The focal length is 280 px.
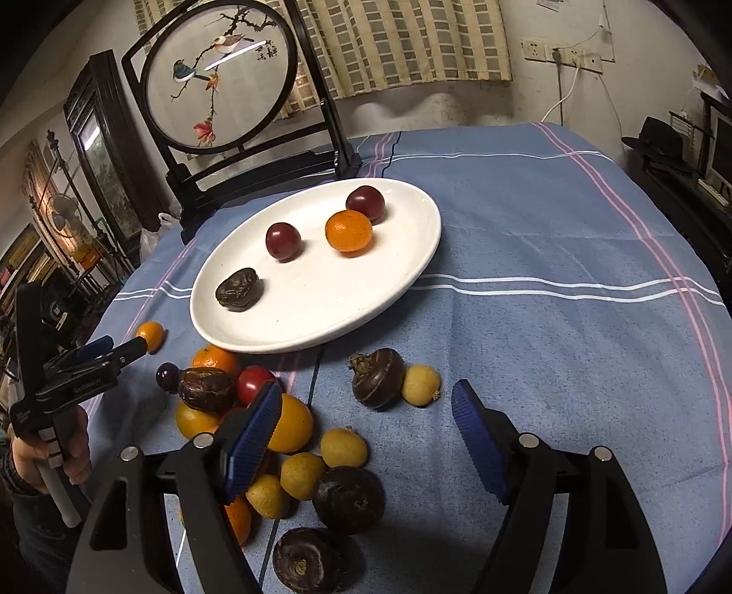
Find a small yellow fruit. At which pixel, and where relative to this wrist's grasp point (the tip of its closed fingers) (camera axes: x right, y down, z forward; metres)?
(421, 385), offset (0.029, 0.005, 0.021)

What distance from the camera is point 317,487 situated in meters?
0.12

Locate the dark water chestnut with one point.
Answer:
[378, 377]

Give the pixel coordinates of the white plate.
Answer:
[403, 279]

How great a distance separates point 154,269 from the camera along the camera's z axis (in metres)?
0.41

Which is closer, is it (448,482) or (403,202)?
(448,482)

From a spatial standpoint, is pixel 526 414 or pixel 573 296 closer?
pixel 526 414

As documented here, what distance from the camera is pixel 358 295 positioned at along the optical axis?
226 millimetres

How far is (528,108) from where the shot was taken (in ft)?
2.31

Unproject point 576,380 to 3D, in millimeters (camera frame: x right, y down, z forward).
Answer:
(129, 43, 135)

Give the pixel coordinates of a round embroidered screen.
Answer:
(220,78)

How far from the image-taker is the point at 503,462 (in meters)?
0.07

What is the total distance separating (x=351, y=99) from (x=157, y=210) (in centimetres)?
122.1

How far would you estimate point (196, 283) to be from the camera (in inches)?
10.11

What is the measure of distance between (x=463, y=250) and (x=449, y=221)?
52 millimetres

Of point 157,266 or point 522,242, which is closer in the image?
point 522,242

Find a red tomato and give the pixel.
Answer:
(254, 383)

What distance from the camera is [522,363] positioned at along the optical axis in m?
0.16

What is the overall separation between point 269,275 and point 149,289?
0.918 feet

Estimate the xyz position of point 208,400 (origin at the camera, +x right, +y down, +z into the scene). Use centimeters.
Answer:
(-9.9, 5.6, 14.9)

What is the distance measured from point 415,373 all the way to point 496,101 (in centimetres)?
107.7

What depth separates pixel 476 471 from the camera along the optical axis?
0.402 ft
